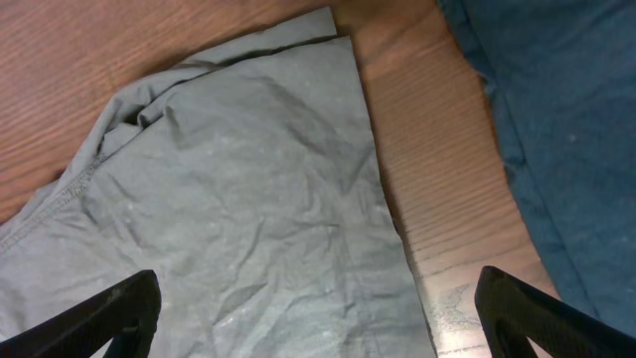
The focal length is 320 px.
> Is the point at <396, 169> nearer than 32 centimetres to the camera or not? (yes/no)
yes
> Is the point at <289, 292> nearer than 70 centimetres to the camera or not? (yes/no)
yes
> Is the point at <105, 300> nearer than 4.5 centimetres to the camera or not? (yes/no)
no
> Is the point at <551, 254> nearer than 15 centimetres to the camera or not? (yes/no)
no
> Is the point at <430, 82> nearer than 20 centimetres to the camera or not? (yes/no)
no
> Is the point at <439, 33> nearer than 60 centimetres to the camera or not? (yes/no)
yes
